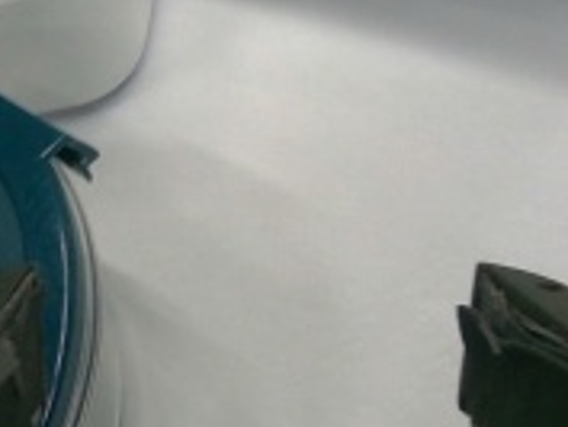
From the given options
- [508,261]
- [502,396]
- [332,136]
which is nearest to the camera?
[502,396]

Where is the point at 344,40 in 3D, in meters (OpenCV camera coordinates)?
(0.019, -0.056, 0.239)

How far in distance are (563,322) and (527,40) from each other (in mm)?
162

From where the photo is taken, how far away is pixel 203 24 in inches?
10.01

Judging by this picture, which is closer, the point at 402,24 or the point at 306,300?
the point at 306,300

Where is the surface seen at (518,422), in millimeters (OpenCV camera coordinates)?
(29, 26, 88)

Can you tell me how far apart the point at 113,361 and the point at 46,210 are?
0.069 m

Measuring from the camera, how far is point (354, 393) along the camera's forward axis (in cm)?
17.6

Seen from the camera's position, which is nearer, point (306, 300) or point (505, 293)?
point (505, 293)

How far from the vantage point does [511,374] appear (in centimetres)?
9.0

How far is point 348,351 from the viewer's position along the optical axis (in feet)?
0.598

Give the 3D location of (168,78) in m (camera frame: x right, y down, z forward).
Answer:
(-0.041, -0.046, 0.244)

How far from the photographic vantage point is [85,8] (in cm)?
20.9

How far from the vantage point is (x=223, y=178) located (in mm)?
218

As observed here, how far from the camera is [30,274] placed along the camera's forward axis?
9.2cm

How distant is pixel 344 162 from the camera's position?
21.4cm

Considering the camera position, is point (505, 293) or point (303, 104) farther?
point (303, 104)

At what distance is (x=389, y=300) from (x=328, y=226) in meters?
0.029

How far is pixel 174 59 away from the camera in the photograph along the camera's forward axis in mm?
248

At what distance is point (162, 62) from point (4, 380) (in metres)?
0.186

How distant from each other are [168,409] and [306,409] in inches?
1.44

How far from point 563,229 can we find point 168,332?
108 mm

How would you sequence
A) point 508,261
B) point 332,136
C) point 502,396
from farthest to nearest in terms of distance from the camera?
point 332,136, point 508,261, point 502,396
